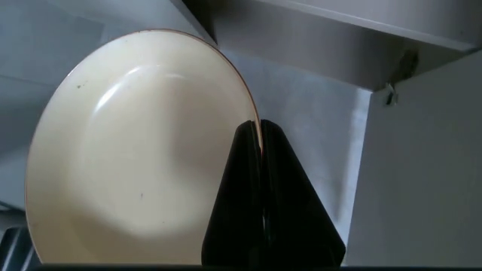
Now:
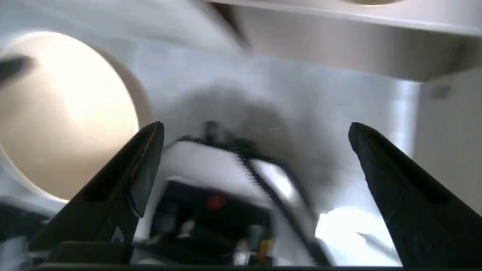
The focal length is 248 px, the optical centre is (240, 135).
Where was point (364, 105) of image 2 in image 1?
[326, 113]
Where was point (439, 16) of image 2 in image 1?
[381, 16]
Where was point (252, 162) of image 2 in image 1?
hidden
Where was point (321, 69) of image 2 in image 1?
[290, 74]
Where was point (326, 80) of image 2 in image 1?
[293, 84]
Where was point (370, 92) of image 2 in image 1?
[334, 100]
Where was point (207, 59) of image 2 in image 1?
hidden
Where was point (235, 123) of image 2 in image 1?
hidden
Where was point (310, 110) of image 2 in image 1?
[276, 113]
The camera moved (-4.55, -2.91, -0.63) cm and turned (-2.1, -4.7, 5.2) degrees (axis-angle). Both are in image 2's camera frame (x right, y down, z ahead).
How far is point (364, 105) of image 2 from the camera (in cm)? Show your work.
Match in image 1: (326, 113)
Lens distortion: small
Corrected for the turn = (326, 113) rotated by (2.1, 4.7, -5.2) degrees = (347, 94)
Parallax in x = 347 - 364 = -17 px
Pixels from centre = 347 - 240 = 107 px
Depth = (focal length · move right - pixels from centre · move ahead) / parallax = (248 · (-4.55) - 107 · (-0.63)) / (-17) = (-1128.4 - (-67.41)) / (-17) = -1060.99 / (-17) = 62.4 cm
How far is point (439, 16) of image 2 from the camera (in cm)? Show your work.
Match in image 1: (381, 16)
Lens distortion: small
Corrected for the turn = (381, 16) rotated by (2.1, 4.7, -5.2) degrees = (400, -16)
Parallax in x = 400 - 439 = -39 px
Pixels from centre = 400 - 240 = 160 px
Depth = (focal length · move right - pixels from centre · move ahead) / parallax = (248 · (-4.55) - 160 · (-0.63)) / (-39) = (-1128.4 - (-100.8)) / (-39) = -1027.6 / (-39) = 26.3 cm
